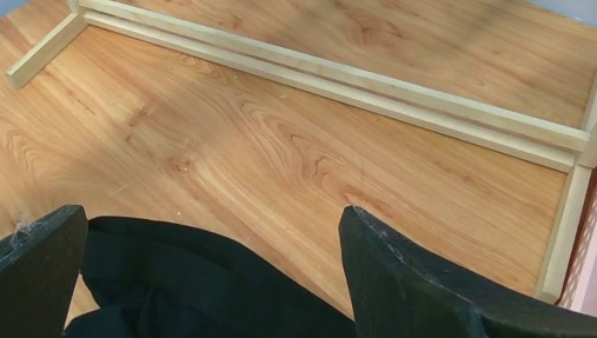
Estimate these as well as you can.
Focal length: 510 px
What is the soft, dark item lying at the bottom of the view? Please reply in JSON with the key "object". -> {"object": "dark piece of cloth"}
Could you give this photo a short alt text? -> Gripper over dark cloth on wood-grain surface
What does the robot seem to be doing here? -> Probably handling or folding fabric
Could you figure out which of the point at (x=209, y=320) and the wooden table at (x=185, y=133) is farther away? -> the wooden table
